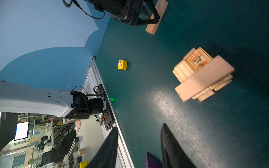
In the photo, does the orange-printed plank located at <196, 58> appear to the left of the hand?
No
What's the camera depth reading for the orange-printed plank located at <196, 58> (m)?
0.156 meters
